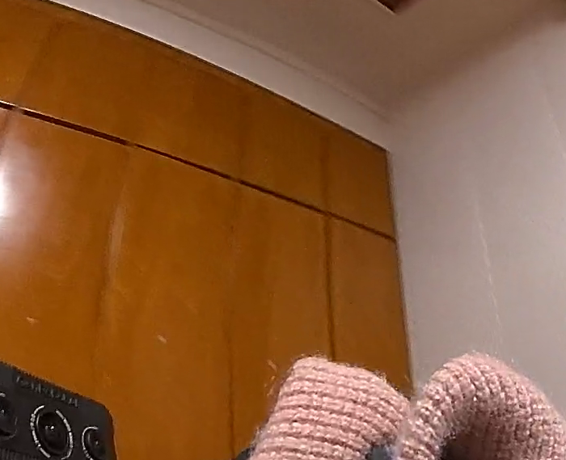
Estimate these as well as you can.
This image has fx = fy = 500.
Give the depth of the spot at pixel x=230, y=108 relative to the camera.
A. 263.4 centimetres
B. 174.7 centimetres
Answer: B
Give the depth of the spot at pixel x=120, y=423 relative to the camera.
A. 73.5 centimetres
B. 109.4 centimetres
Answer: B
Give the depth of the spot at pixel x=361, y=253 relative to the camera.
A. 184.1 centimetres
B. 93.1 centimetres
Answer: A
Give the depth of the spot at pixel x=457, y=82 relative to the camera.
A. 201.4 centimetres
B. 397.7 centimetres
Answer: A
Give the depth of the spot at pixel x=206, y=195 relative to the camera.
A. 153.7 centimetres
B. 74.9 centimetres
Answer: A
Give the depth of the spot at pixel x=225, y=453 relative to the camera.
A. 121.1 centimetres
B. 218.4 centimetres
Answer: A
